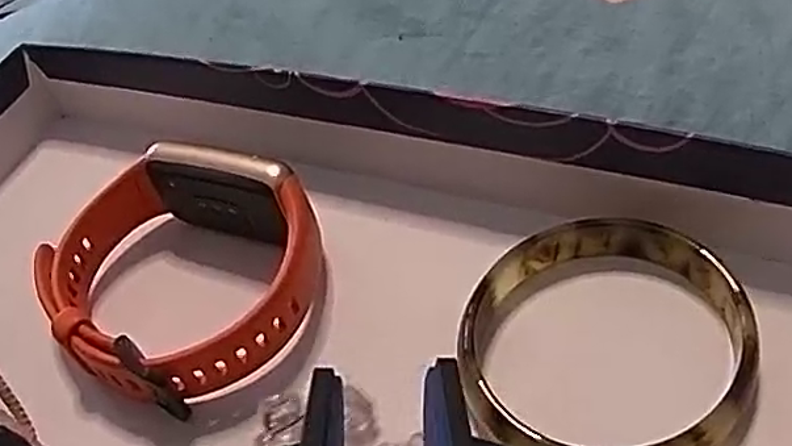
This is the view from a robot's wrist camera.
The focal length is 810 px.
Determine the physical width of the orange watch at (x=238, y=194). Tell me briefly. Around 6.4cm across.
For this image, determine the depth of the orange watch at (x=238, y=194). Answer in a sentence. I'd say 18.7cm.
